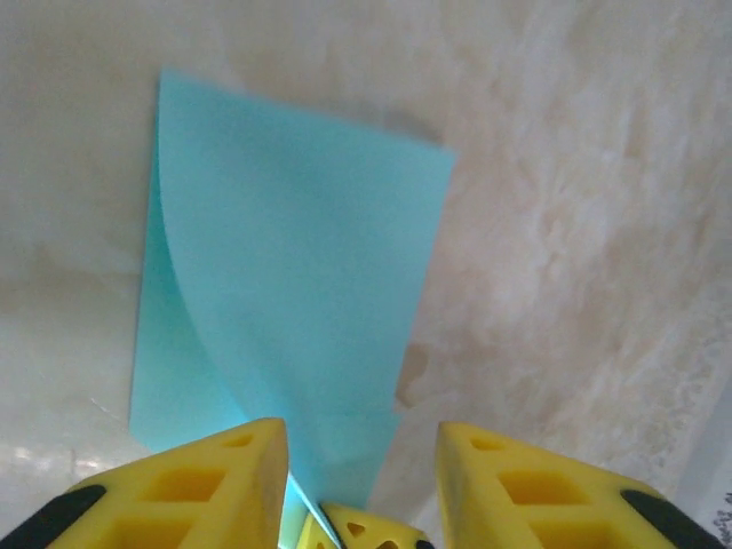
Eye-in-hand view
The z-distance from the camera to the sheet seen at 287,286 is 5.5 in.
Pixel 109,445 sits 4.8 in from the camera.
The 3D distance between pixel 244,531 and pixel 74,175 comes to 3.3 in.
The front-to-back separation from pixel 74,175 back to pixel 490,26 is 2.5 in.
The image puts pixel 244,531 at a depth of 2.5 in.
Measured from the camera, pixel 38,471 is 4.4 in away.
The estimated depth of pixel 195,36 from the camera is 4.2 in.
